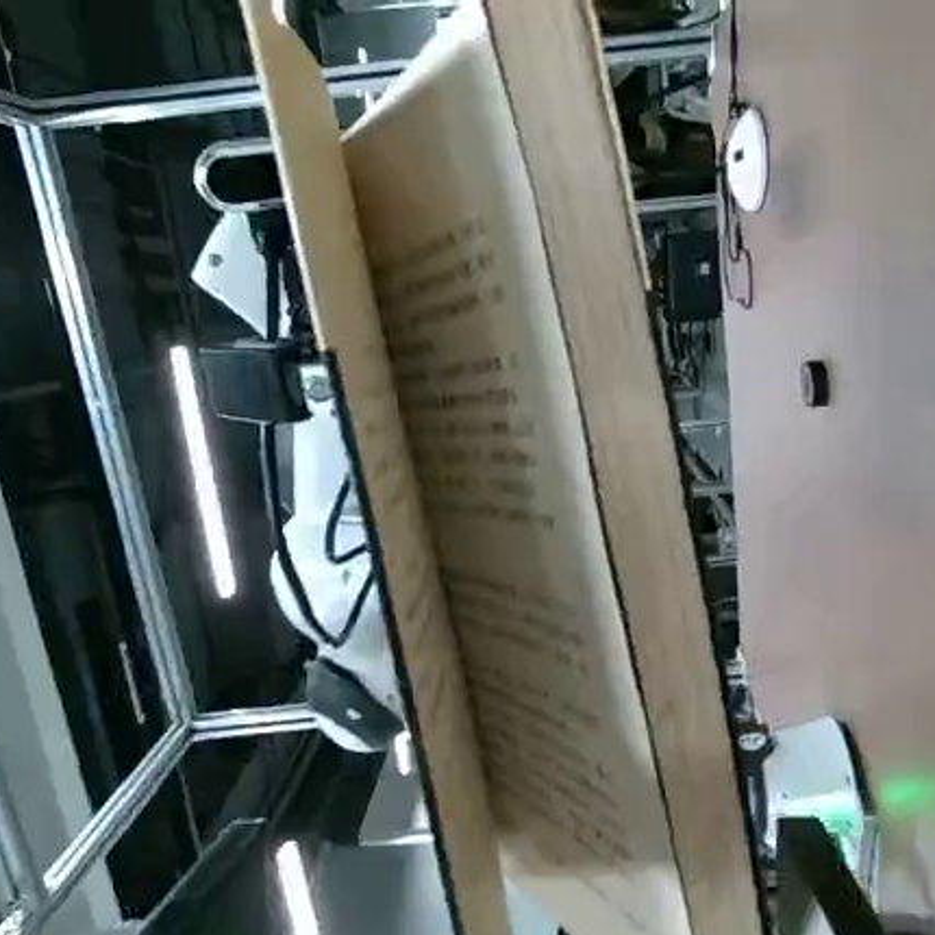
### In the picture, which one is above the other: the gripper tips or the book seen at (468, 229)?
In the picture, the book seen at (468, 229) is above the gripper tips.

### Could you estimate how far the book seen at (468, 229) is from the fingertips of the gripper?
Around 11 cm to the book.

